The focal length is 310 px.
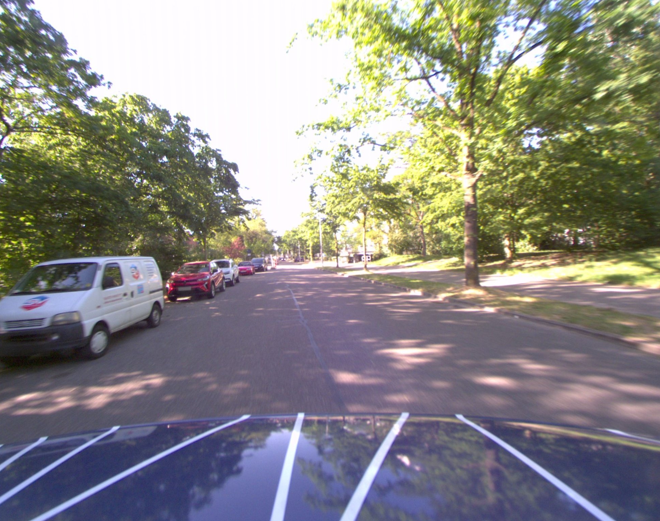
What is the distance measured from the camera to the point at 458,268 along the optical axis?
916 inches

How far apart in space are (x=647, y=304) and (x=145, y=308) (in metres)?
12.4

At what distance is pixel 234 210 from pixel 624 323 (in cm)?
2605

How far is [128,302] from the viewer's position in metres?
5.93

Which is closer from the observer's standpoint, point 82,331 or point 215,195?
point 82,331

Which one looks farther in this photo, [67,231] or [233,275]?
[233,275]

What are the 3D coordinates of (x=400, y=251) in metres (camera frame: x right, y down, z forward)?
(9.65, -1.31, 44.39)

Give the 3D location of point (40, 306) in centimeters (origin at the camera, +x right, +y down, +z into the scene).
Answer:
(-460, 74, 445)

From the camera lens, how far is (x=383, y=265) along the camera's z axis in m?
34.0

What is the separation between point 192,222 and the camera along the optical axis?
14.9 meters

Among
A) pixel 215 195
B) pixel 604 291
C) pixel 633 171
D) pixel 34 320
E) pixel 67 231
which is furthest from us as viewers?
pixel 215 195

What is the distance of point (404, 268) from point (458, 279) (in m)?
11.4

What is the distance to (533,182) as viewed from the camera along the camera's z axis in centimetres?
1670

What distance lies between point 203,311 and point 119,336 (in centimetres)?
441

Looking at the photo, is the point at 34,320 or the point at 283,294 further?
the point at 283,294

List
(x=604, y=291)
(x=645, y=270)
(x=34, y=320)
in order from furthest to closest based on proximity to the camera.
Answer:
1. (x=645, y=270)
2. (x=604, y=291)
3. (x=34, y=320)

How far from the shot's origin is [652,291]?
10.3 m

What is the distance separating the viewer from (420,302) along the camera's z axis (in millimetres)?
11185

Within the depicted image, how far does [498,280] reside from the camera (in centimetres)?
1558

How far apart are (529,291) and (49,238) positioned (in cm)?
1601

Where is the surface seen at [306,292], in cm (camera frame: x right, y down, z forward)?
(-118, 147, 1417)

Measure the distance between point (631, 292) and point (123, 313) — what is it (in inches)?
565

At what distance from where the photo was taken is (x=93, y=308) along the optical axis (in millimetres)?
4837
